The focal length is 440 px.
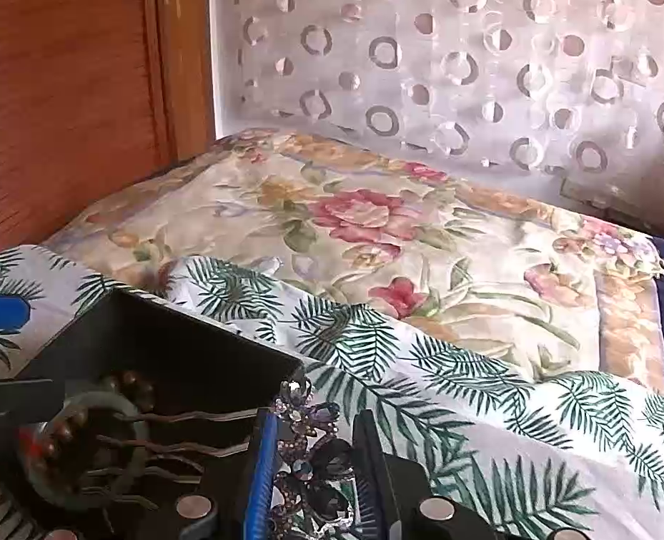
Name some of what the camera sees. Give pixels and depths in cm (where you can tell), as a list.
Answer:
- palm-leaf cloth (459, 405)
- box (173, 333): 21.6 cm
- purple rhinestone flower hair comb (309, 462): 11.7 cm

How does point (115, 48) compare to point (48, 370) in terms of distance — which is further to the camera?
point (115, 48)

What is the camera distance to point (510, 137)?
172.2 centimetres

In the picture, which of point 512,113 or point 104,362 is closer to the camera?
point 104,362

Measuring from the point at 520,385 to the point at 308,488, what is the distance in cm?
56.4

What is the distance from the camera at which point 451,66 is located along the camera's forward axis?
5.466 feet

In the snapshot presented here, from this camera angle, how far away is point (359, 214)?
1.023m

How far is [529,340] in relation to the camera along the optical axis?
687 mm

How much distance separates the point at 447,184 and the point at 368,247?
426 millimetres

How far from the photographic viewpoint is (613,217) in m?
1.647

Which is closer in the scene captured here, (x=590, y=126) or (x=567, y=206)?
(x=590, y=126)

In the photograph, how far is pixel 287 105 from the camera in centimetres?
205.6

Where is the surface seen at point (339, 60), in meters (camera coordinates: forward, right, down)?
(1.843, 0.039, -0.954)

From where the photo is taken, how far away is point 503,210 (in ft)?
3.585

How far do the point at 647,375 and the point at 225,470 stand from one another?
798 mm

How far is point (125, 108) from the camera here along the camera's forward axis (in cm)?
106.5

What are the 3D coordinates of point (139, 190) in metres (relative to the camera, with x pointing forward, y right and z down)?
(1.021, -0.478, -0.208)

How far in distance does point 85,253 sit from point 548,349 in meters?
0.858
